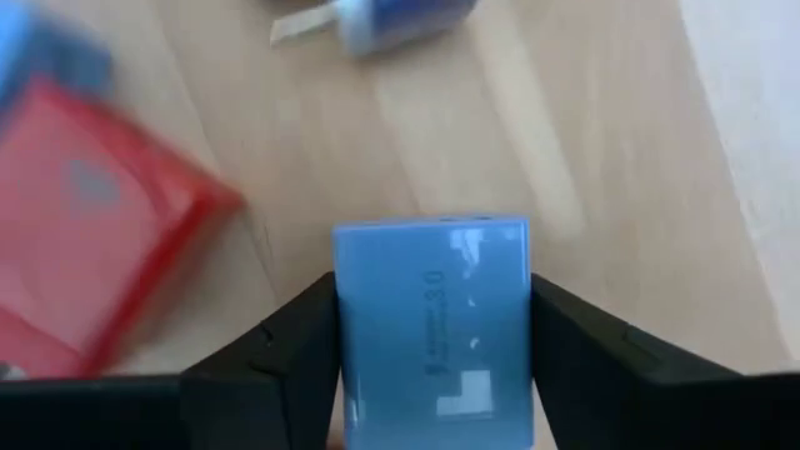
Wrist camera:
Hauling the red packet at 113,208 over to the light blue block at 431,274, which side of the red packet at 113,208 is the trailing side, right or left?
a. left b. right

a

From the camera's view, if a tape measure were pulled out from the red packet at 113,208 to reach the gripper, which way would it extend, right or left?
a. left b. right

b

